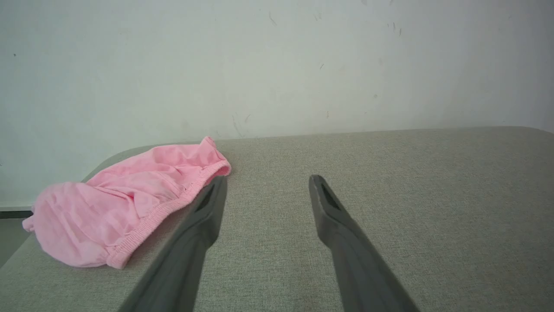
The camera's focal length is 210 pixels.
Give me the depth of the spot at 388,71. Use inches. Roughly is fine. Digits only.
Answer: 21
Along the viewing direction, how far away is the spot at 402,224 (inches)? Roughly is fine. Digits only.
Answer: 10
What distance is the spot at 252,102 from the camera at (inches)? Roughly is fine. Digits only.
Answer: 23
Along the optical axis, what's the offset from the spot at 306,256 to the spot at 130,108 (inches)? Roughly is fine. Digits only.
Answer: 14
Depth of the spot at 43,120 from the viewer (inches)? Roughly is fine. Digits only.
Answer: 23
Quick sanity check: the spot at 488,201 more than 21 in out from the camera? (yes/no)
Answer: No.
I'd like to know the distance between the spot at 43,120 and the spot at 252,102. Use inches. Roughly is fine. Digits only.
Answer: 24
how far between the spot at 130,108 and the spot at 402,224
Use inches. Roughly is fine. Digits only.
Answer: 26
